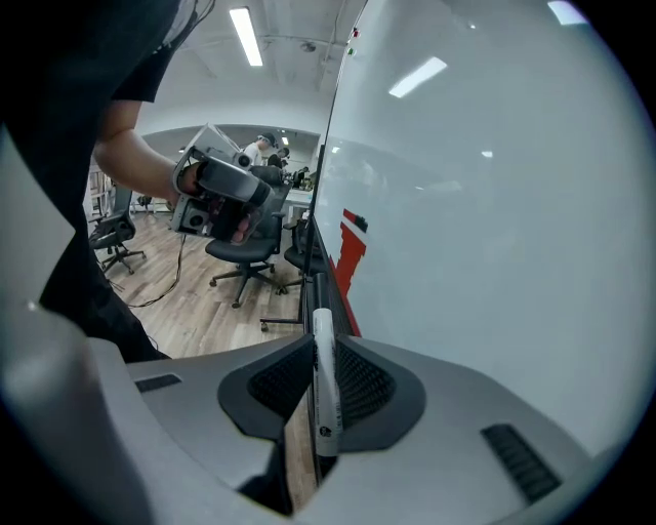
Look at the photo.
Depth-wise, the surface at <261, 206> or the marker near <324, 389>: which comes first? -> marker near <324, 389>
